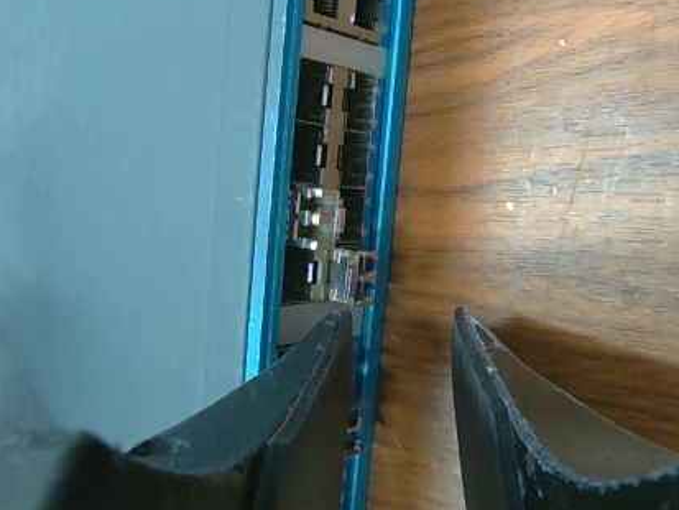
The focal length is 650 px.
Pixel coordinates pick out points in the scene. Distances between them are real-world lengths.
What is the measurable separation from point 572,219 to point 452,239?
3.3 cm

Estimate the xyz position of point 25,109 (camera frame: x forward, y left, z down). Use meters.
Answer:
(0.251, 0.116, -0.054)

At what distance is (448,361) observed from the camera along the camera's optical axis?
16.0cm

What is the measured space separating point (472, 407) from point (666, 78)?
0.073 meters

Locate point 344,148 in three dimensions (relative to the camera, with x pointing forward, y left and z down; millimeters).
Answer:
(162, -1, -26)

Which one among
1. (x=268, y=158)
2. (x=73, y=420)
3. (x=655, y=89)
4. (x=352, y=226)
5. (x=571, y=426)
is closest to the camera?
(x=571, y=426)

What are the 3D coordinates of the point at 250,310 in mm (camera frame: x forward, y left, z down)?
(148, 20, 12)

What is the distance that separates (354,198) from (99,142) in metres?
0.089

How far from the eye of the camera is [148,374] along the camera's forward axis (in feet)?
0.603

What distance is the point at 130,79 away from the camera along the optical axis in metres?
0.189

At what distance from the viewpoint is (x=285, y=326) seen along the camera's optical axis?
15.5 centimetres

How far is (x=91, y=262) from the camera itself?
0.211 m

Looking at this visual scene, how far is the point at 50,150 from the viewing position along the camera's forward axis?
0.234 metres

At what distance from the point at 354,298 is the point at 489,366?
0.195ft

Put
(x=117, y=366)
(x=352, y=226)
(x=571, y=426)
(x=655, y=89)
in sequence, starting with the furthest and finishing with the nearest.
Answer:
1. (x=117, y=366)
2. (x=352, y=226)
3. (x=655, y=89)
4. (x=571, y=426)

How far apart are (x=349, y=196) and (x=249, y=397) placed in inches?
3.11

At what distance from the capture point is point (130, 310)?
0.630 feet

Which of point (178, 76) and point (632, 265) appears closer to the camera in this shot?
point (632, 265)

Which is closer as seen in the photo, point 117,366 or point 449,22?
point 449,22

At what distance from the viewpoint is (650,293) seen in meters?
0.122

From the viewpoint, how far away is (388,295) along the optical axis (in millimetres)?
175

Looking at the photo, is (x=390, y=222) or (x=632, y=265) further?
(x=390, y=222)

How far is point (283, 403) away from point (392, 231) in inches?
3.44
